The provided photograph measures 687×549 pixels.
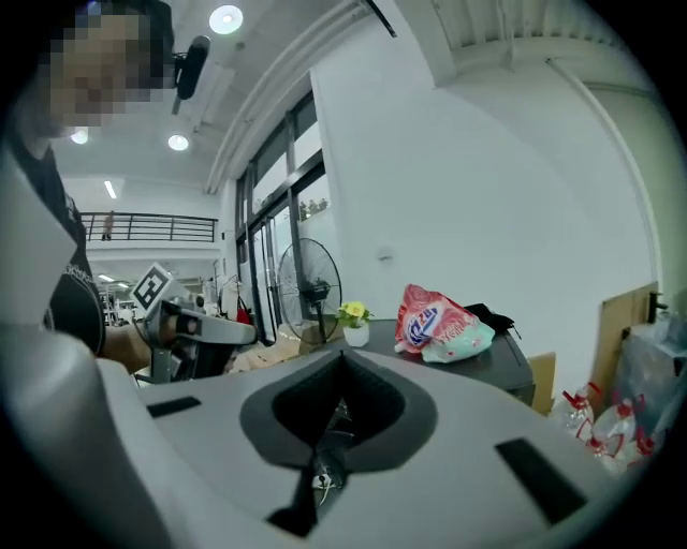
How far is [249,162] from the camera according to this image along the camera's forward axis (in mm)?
3224

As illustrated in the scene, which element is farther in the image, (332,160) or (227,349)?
(332,160)

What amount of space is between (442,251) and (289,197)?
2.122 meters

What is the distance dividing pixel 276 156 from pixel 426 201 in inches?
118.66

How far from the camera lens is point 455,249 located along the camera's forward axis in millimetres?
805

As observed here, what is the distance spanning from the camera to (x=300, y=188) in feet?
6.968

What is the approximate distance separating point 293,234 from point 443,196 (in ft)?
6.016

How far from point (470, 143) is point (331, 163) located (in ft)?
3.716

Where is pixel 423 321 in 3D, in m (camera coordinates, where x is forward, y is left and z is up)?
(0.354, -0.194, -0.119)

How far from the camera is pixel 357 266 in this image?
122.6 cm

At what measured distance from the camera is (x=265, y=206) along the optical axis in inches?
101.68

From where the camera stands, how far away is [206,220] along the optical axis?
11.573 ft

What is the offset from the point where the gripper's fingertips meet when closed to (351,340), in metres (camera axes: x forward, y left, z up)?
(0.410, -0.038, -0.178)

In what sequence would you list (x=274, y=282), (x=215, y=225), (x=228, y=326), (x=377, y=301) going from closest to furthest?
(x=228, y=326)
(x=377, y=301)
(x=274, y=282)
(x=215, y=225)

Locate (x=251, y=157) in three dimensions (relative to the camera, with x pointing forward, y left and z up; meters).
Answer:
(3.107, 2.171, 2.747)

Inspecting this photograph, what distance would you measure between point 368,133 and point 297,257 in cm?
161.0

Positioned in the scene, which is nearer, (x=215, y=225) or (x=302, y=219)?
(x=302, y=219)

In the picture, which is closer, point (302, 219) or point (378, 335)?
point (378, 335)

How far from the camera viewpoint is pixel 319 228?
190.1 cm

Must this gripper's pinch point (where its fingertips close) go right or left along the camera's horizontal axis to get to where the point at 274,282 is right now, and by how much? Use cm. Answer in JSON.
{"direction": "left", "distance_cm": 113.1}

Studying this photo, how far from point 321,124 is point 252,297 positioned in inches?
122.98

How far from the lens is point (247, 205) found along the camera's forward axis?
10.223 ft

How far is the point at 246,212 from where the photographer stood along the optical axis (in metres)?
3.281

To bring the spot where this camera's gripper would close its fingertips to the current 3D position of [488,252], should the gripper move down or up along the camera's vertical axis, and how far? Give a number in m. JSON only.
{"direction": "up", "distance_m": 0.155}

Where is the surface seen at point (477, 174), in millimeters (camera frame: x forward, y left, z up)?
(683, -771, 557)

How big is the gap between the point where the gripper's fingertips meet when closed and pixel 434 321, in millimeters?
315

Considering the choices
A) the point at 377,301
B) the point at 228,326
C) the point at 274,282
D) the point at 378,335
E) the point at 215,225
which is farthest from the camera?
the point at 215,225
